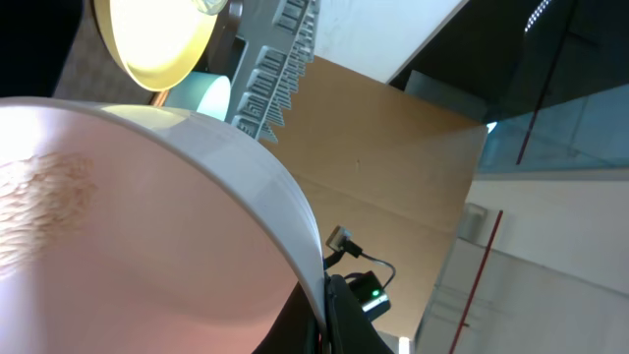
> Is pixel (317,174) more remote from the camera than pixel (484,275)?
no
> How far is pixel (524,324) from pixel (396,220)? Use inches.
about 85.2 inches
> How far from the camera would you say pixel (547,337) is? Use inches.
about 98.5 inches
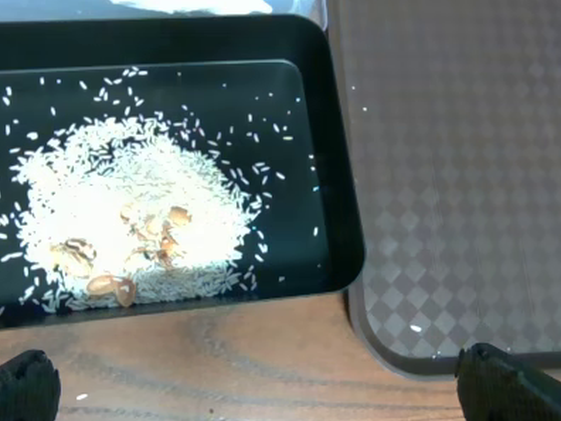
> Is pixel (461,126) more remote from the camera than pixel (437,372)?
yes
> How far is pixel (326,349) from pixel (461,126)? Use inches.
about 7.7 inches
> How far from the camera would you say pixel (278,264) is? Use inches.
about 12.1 inches
